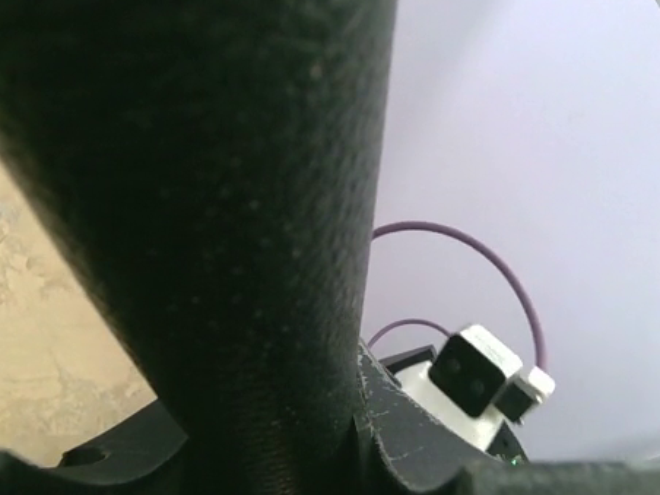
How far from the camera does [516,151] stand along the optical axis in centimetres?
85.2

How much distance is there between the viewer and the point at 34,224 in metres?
0.78

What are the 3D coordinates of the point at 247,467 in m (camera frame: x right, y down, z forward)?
(-0.012, 0.033, 0.084)

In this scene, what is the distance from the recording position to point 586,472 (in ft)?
0.11

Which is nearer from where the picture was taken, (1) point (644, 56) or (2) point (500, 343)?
(2) point (500, 343)

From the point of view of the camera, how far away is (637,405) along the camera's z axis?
806 millimetres

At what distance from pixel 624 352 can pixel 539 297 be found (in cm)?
14.0

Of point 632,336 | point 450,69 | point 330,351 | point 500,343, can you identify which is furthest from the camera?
point 450,69

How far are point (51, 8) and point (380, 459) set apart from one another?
59 millimetres

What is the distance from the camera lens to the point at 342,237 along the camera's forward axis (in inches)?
2.37

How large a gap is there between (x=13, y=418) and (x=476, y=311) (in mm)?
625

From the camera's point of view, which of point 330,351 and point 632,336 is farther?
point 632,336

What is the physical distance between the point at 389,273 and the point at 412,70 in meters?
0.32

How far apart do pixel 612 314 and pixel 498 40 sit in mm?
441

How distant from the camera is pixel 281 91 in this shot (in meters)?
0.04

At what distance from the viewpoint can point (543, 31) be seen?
848 millimetres

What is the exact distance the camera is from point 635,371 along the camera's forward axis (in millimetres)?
807

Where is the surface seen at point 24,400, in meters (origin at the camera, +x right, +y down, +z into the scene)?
(-0.340, 0.170, 0.625)

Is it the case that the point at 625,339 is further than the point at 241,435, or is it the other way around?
the point at 625,339

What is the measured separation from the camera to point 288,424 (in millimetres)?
76

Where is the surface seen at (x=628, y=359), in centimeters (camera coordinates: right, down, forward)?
(42.9, 16.1, 80.9)

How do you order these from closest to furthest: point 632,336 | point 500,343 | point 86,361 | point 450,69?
1. point 500,343
2. point 86,361
3. point 632,336
4. point 450,69
